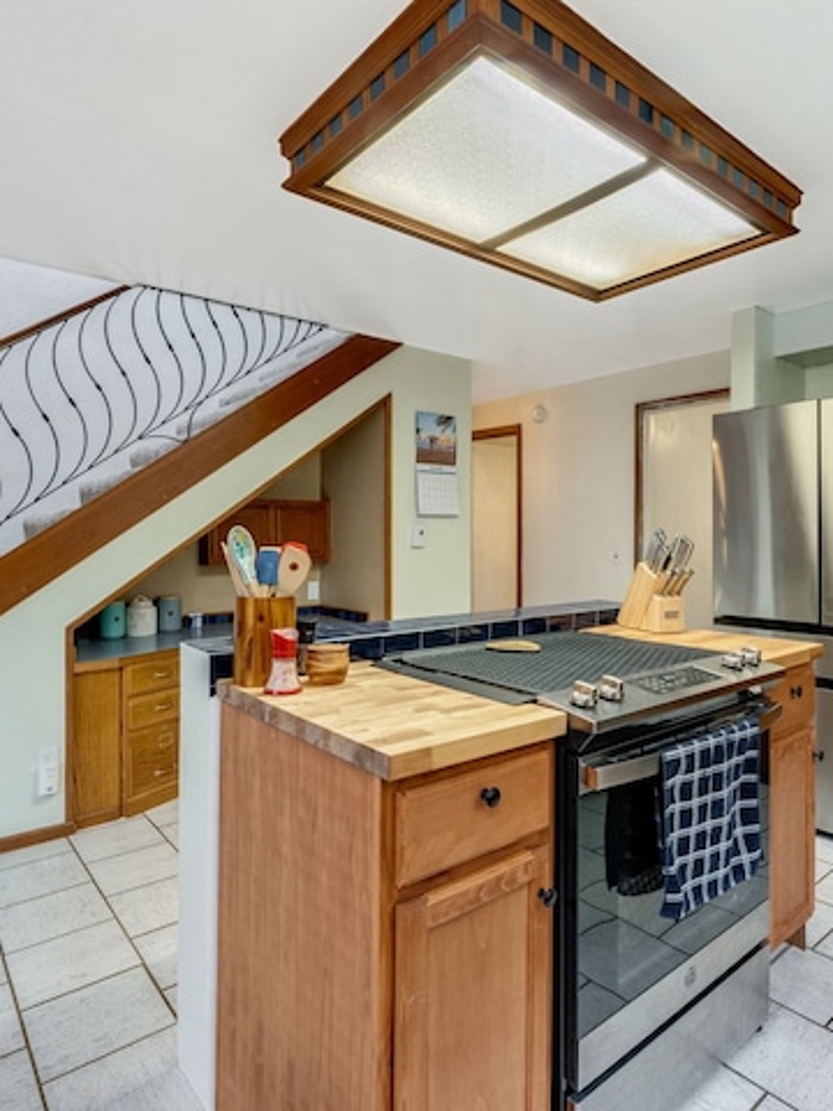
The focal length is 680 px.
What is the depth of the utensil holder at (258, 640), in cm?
141.8
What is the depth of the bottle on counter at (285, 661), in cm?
136.1
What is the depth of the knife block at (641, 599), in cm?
233.0
